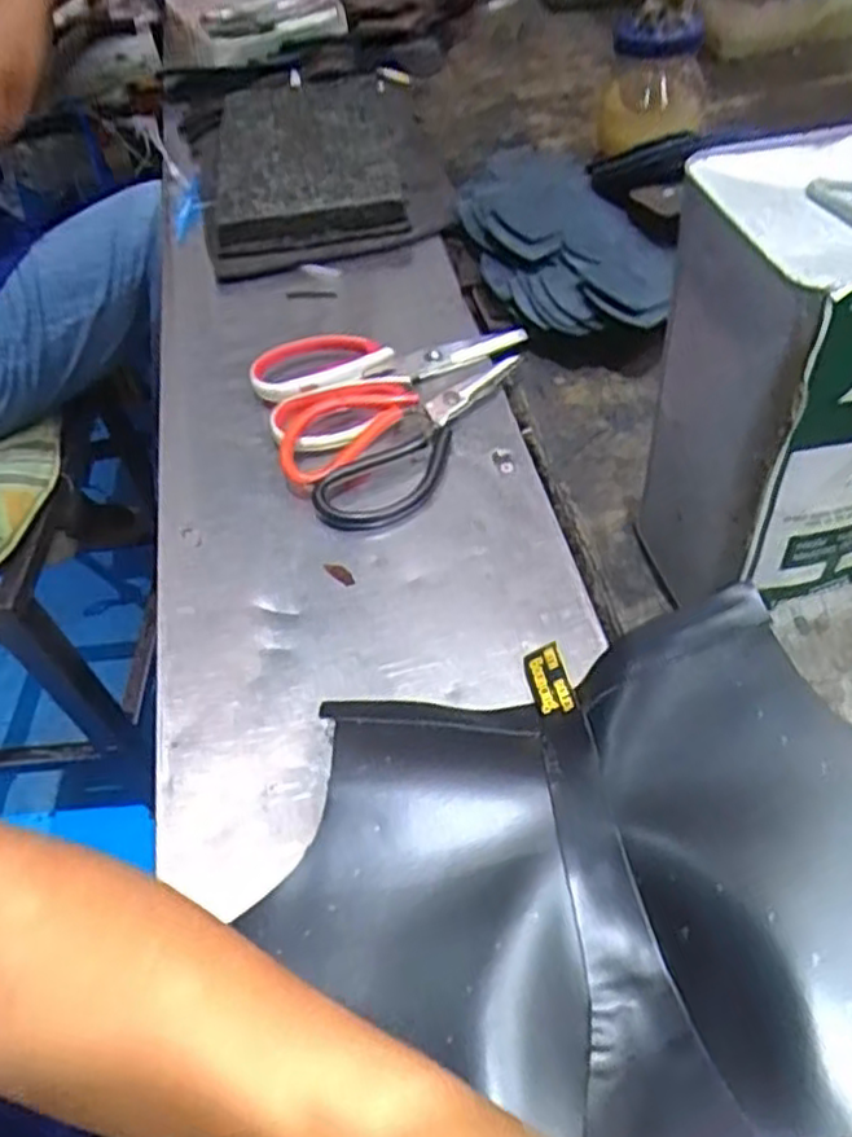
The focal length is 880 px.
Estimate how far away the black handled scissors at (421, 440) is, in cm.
57.5
